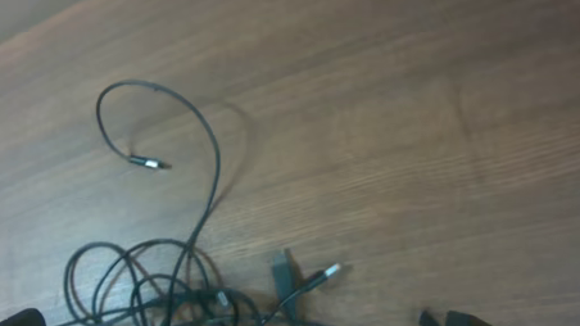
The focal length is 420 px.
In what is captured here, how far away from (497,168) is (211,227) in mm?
218

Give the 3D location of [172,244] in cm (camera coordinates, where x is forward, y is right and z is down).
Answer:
(34.7, -10.1, 7.0)

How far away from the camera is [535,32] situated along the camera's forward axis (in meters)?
0.326

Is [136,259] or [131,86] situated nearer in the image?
[136,259]

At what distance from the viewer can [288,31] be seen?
395 millimetres

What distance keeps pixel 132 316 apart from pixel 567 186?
0.332m

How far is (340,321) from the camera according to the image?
0.288m

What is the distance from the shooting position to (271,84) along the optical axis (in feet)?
1.243

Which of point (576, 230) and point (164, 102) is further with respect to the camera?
point (164, 102)

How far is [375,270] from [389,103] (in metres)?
0.131

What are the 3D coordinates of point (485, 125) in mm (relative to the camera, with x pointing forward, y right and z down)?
(310, 138, -27)

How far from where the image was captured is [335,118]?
347 mm

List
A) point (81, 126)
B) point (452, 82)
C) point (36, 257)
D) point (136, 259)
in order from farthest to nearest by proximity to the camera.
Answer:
1. point (81, 126)
2. point (36, 257)
3. point (136, 259)
4. point (452, 82)

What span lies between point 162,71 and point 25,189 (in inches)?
7.80

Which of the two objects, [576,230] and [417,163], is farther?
[417,163]

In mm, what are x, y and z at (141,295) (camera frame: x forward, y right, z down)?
(337, -125, 112)

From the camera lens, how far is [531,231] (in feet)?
0.908

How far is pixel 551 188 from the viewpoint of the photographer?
11.15 inches

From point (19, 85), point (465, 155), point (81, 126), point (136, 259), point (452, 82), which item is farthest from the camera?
point (19, 85)

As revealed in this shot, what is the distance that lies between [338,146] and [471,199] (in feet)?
0.336

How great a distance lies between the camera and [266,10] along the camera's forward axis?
0.413 meters

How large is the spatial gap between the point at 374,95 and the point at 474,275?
15.3 cm

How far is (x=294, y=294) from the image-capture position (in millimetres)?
300
